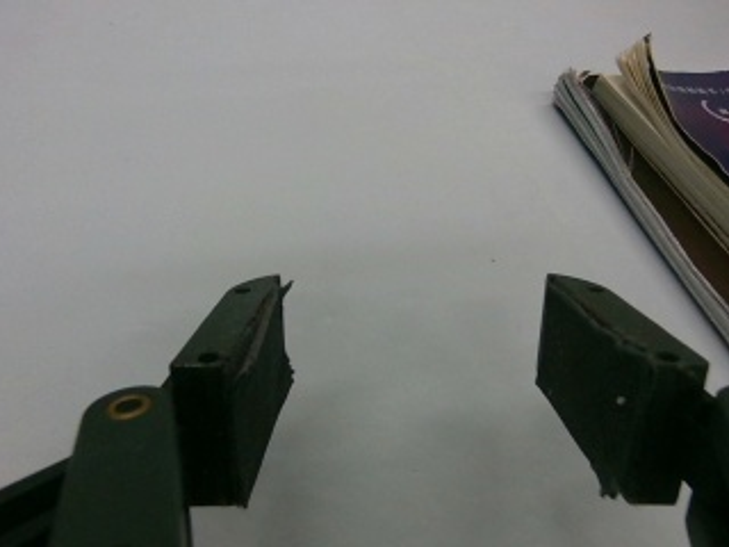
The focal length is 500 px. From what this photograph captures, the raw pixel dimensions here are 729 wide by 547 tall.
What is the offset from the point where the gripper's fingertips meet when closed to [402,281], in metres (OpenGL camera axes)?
(-0.001, 0.005, -0.031)

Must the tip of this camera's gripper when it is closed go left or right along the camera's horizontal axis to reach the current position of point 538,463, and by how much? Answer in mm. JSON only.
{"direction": "right", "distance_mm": 28}

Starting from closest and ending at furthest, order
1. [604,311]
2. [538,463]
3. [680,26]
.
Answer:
[604,311], [538,463], [680,26]

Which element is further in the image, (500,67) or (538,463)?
(500,67)

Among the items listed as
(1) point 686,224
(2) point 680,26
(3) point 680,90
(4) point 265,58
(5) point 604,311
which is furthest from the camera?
(2) point 680,26

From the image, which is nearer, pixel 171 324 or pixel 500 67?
pixel 171 324

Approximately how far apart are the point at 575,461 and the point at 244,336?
0.08m

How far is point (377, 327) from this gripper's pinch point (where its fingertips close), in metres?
0.02

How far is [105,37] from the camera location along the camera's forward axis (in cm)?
22.7

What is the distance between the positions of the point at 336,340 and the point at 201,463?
0.07 metres

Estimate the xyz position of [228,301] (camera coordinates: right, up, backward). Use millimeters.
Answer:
(-23, -5, -85)

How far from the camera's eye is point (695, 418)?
6.7 centimetres

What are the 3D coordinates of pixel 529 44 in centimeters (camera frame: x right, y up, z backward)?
(8.2, 11.4, -24.4)

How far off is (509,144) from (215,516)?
158 mm

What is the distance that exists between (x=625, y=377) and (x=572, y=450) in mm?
52

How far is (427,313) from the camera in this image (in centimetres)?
13.8

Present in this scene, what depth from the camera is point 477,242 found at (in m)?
0.16

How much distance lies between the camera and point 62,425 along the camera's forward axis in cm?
11.3

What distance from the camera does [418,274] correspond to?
0.480 ft

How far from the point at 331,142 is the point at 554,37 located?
0.482 feet

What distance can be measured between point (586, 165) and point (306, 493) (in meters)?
0.15

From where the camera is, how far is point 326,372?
0.410 feet

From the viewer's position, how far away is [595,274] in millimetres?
149

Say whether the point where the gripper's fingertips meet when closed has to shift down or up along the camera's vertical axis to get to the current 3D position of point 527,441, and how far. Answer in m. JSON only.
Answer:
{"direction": "down", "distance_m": 0.032}

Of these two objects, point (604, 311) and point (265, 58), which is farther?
point (265, 58)

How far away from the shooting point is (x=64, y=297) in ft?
0.44

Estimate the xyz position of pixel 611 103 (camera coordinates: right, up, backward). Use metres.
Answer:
(0.092, 0.064, -0.182)
